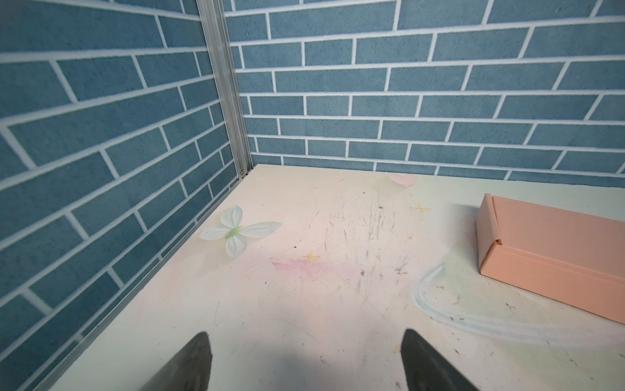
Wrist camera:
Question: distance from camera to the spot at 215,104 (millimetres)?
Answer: Looks like 459 millimetres.

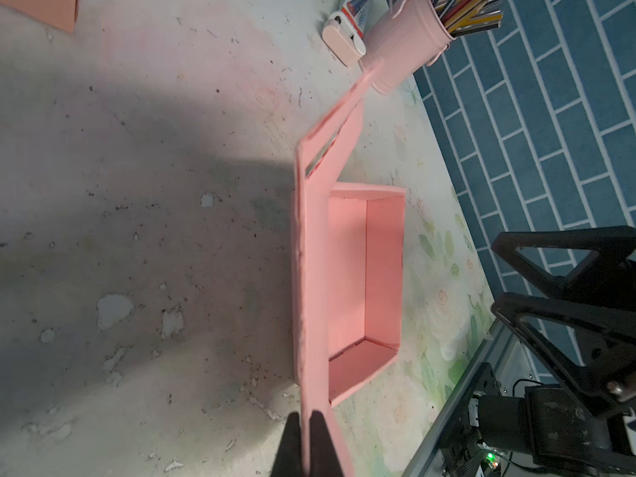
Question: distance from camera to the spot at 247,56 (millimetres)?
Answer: Looks like 316 millimetres.

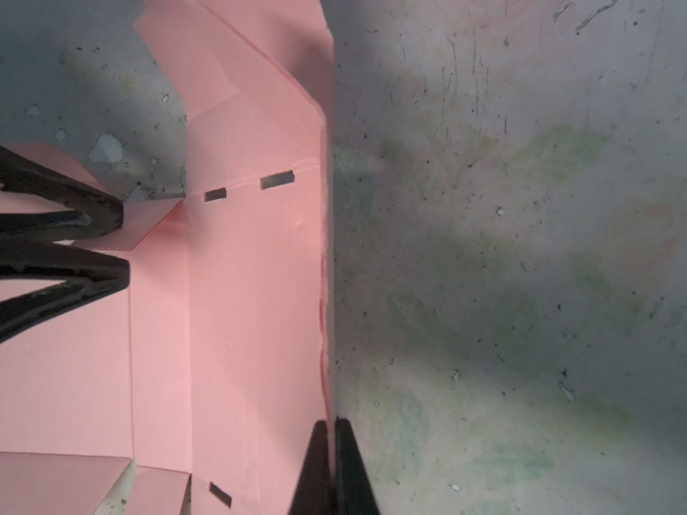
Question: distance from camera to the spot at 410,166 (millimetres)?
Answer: Looks like 171 millimetres.

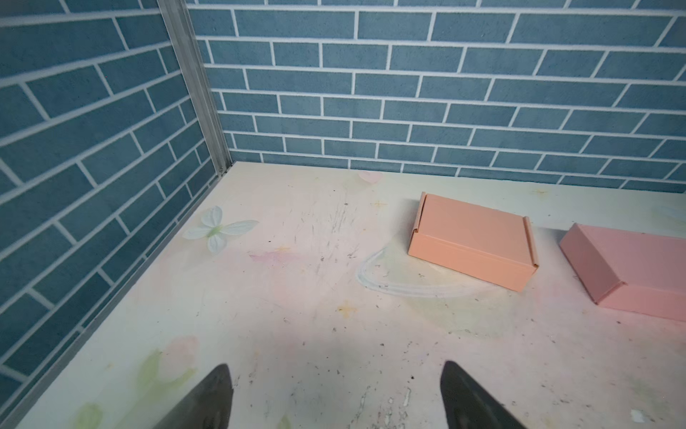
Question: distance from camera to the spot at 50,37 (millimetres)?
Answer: Looks like 276 millimetres.

